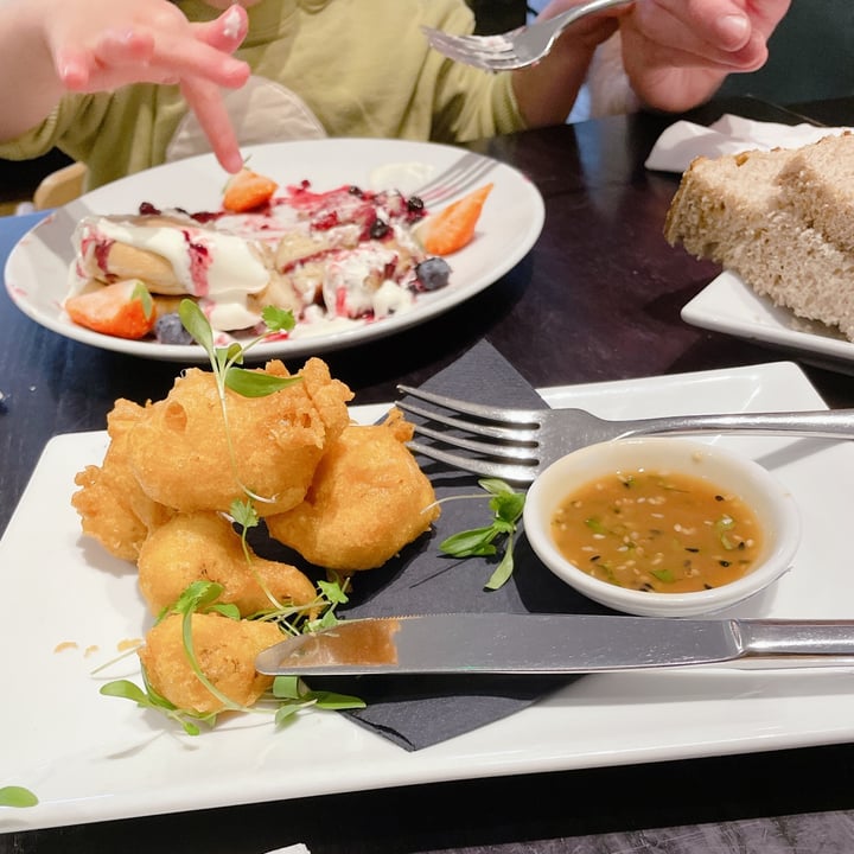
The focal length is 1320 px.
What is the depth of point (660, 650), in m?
0.384
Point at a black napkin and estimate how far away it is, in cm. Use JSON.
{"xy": [457, 591], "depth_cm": 43.2}
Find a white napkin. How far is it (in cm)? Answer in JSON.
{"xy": [727, 140], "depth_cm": 73.3}
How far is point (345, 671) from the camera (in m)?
0.389
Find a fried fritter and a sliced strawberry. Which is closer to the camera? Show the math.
Fried fritter: pixel (252, 434), depth: about 41.1 cm
Sliced strawberry: pixel (115, 310), depth: about 58.8 cm
Compare the depths: 41.1 < 58.8
Closer to the camera: fried fritter
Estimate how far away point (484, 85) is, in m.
0.918
